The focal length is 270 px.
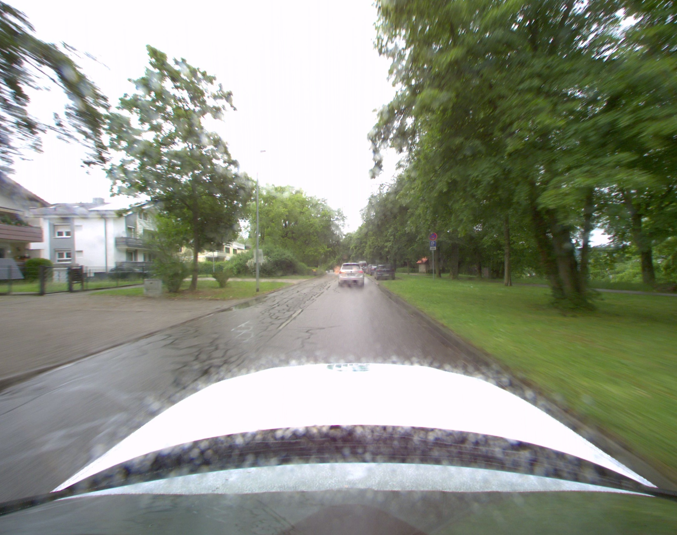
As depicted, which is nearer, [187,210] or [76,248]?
[187,210]

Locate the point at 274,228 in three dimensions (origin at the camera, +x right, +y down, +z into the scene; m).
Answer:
(-11.36, -6.81, 47.39)

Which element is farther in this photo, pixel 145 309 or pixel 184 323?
pixel 145 309

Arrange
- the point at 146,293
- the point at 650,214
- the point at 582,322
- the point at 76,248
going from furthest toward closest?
the point at 76,248 > the point at 650,214 > the point at 146,293 > the point at 582,322

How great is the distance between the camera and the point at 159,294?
533 inches

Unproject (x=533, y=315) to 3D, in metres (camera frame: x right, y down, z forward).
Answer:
(5.04, 1.23, 6.86)

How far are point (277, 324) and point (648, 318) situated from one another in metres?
10.1

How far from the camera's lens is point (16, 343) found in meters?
5.89

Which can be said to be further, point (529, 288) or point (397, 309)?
point (529, 288)

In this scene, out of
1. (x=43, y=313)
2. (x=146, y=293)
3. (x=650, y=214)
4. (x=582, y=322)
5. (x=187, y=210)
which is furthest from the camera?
(x=650, y=214)

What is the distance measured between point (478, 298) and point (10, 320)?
15.0 m

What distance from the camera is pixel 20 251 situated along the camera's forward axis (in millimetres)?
24066

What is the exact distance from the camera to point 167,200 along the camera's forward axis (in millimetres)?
14029

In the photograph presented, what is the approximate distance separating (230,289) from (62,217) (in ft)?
87.8

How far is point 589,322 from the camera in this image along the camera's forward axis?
624 cm

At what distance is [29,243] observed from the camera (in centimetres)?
2435

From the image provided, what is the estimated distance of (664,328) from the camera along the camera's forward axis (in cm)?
575

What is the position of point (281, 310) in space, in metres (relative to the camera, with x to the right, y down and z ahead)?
(-1.91, 1.44, 9.14)

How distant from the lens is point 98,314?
363 inches

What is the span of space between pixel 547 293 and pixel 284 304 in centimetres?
924

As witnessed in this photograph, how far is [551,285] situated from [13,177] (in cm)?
1464

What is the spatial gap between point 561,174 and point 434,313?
13.8 feet

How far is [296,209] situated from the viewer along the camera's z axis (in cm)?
4384
